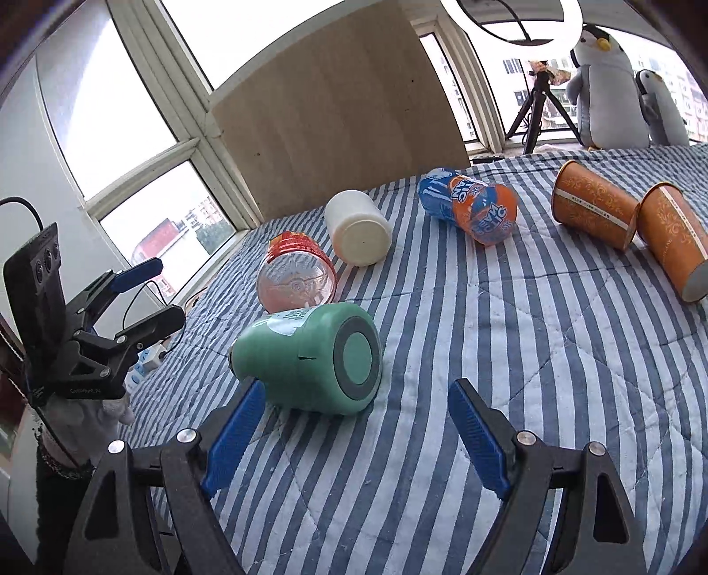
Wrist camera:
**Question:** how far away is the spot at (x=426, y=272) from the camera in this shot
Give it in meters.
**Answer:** 0.269 m.

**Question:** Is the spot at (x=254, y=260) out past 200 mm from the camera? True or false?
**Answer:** True.

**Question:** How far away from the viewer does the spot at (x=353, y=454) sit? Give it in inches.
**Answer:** 6.3 in.

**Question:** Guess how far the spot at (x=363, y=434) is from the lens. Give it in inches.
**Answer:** 6.7 in.

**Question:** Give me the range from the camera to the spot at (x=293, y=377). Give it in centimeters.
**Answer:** 16.0 cm.

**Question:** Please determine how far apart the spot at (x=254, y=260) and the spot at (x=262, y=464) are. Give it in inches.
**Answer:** 17.7 in.

